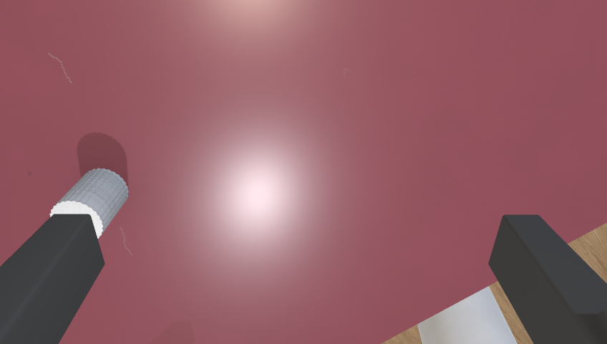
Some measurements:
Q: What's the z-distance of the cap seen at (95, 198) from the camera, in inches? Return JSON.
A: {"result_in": 6.3}
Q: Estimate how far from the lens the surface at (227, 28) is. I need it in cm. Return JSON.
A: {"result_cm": 14.8}
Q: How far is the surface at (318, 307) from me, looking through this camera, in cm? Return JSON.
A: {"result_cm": 21.2}
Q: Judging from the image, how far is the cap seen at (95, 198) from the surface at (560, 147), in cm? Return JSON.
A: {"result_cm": 18.1}
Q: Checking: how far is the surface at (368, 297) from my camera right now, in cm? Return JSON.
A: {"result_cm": 20.8}
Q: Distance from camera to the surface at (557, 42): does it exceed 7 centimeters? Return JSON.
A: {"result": true}
